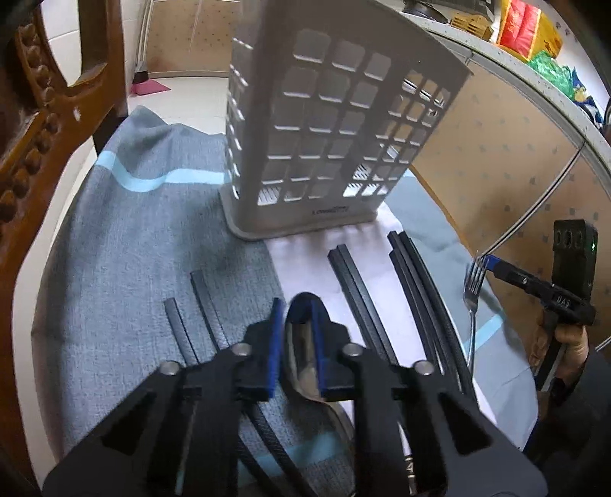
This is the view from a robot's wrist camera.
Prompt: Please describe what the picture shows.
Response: The picture shows a black gripper over a cloth-covered surface with a spoon, a fork, several dark chopsticks and a perforated plastic basket, while a hand holds another device on the right.

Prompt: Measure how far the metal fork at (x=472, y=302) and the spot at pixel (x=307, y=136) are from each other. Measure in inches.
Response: 7.7 inches.

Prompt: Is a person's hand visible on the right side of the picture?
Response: Yes, a hand is visible holding a black device on the right side.

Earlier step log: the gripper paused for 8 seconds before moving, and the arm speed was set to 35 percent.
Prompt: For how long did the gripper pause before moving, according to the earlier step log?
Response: 8 seconds

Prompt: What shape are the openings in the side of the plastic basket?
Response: The openings are roughly rectangular with rounded corners.

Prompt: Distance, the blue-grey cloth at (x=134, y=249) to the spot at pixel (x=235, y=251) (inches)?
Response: 2.5 inches.

